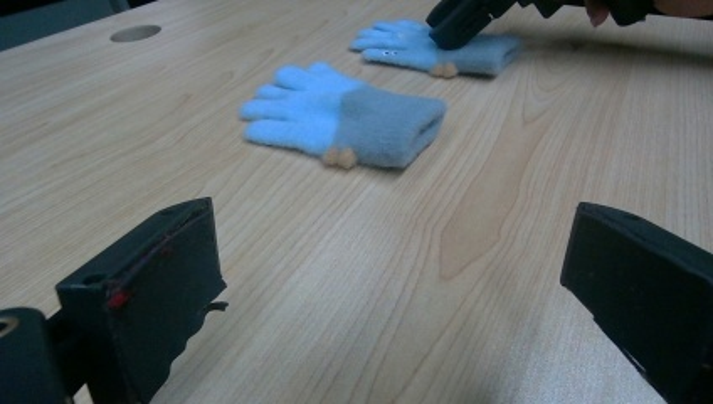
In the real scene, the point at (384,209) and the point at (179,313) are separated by 11.3 cm, point to point.
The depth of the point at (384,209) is 17.4 cm.
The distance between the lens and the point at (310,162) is 20.3 cm.
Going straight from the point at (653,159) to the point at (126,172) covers 28.7 cm.
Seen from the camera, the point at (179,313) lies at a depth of 7.4 cm.
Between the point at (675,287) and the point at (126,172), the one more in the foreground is the point at (675,287).
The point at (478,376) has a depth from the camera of 11.7 cm.
